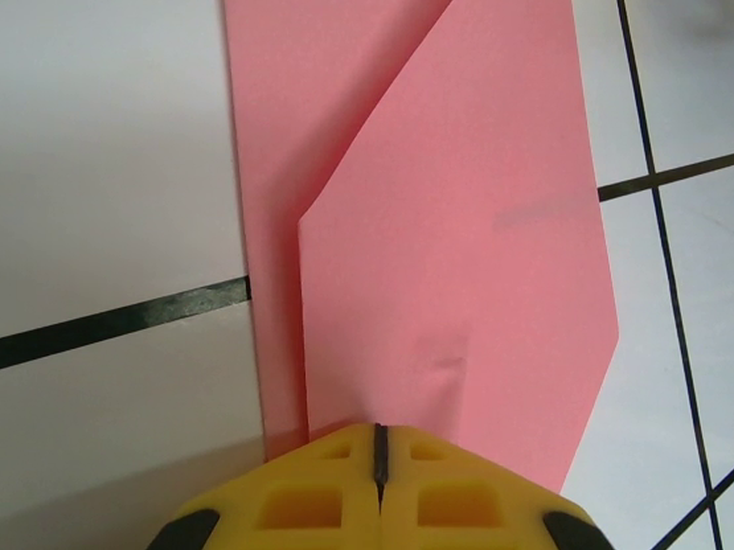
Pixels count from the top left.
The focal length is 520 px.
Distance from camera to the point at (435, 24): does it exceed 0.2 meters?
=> No.
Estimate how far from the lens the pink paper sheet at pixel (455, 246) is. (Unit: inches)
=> 4.4 inches.
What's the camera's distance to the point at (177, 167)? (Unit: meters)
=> 0.082 meters.
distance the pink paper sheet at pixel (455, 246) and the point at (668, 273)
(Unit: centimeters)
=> 8.4 centimeters.
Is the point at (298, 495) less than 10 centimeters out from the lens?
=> Yes.
